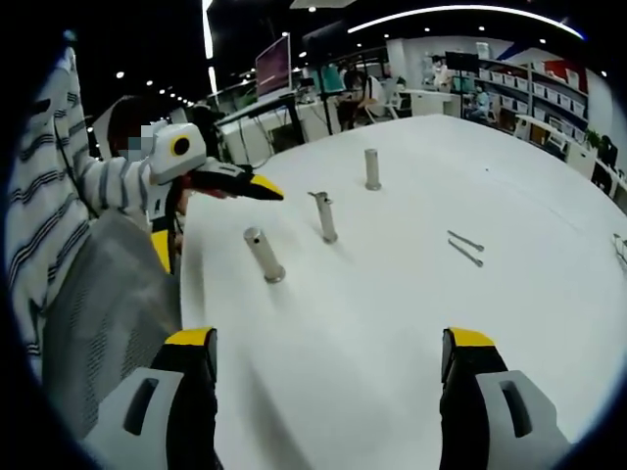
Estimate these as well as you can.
The surface at (x=270, y=118) has a depth from the camera of 165 cm.
The distance between the camera and the surface at (x=210, y=94) comes out to 358 cm.
From the viewpoint of this photo, the surface at (x=276, y=361) is 15 cm away.
The surface at (x=424, y=186) appears at a camera distance of 31 cm.
distance from the surface at (x=270, y=118) to the surface at (x=210, y=94) is roughly 384 cm
distance from the surface at (x=340, y=123) to the surface at (x=276, y=361) is roughly 240 cm
Seen from the camera, the surface at (x=340, y=123) lies at a depth of 208 cm.
